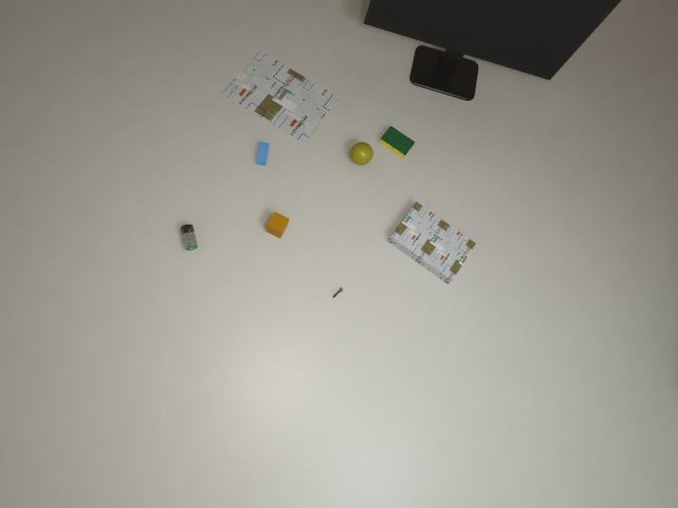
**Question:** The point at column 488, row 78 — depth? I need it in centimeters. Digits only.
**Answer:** 163

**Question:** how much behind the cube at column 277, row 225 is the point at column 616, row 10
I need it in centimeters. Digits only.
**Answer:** 64

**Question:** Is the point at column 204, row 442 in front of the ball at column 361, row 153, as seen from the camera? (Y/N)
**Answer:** Y.

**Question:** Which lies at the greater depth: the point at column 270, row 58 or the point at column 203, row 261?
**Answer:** point at column 270, row 58

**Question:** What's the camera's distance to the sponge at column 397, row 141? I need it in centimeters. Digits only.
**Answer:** 144

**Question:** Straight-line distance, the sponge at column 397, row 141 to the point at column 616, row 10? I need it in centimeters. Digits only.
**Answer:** 114

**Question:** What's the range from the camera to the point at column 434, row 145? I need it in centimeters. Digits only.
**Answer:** 149

